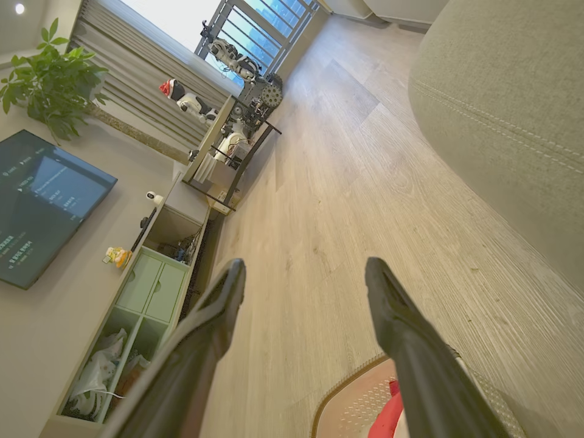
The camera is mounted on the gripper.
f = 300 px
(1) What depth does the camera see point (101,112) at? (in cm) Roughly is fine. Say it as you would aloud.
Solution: three hundred eleven centimetres
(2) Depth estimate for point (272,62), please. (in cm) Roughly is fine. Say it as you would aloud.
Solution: three hundred seventy-seven centimetres
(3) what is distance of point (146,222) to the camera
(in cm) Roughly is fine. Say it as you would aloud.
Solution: two hundred thirty-two centimetres
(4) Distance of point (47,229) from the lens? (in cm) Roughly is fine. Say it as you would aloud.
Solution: two hundred two centimetres
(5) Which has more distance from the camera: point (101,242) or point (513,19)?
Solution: point (101,242)
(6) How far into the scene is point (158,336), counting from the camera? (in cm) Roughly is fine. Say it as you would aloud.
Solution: one hundred seventy-one centimetres
